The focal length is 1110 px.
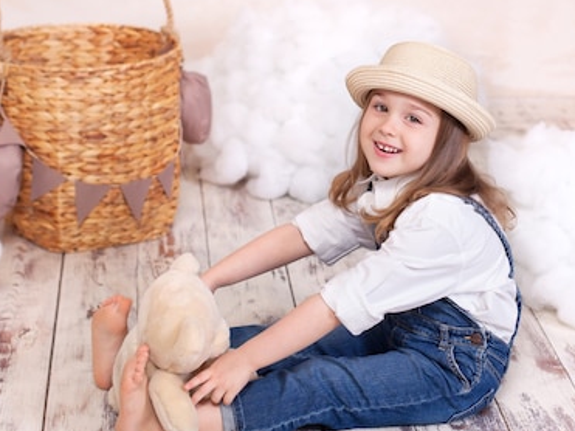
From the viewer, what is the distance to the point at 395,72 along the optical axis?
1.57 m

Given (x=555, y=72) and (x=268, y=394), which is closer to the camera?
(x=268, y=394)

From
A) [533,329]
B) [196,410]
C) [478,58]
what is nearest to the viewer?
[196,410]

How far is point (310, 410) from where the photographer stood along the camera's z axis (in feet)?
5.08

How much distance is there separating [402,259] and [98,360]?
18.8 inches

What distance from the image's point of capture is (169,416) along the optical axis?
1471 millimetres

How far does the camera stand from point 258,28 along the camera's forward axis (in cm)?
250

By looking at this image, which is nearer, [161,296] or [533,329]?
[161,296]

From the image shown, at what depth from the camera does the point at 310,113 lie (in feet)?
7.83

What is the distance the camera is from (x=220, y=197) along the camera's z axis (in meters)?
2.40

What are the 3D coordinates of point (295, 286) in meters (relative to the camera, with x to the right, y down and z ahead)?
(0.01, 0.13, 2.02)

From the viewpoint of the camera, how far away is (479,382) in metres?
1.61

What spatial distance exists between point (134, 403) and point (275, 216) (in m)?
0.88

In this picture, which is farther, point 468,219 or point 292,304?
point 292,304

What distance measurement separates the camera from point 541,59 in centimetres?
306

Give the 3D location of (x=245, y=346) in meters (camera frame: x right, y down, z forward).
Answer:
(-0.06, 0.18, 1.54)

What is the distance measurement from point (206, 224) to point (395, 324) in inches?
27.1

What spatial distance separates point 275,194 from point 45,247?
0.52m

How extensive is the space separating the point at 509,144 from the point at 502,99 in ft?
3.22

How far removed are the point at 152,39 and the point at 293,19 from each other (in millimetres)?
374

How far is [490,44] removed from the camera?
119 inches

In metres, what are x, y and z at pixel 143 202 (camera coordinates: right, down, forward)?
(-0.27, -0.03, 2.12)

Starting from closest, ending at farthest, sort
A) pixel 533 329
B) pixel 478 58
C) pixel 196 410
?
pixel 196 410 → pixel 533 329 → pixel 478 58
